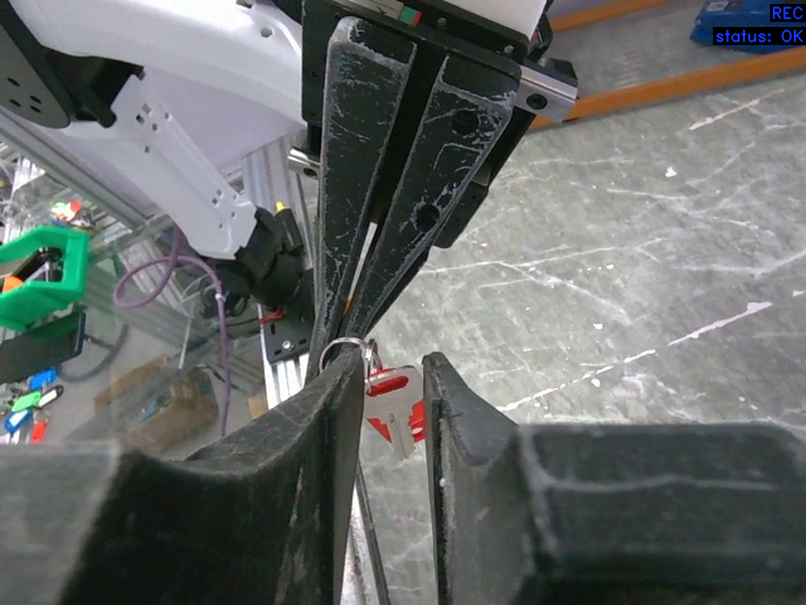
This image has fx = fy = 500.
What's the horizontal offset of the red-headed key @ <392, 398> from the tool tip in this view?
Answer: 0.4 cm left, roughly.
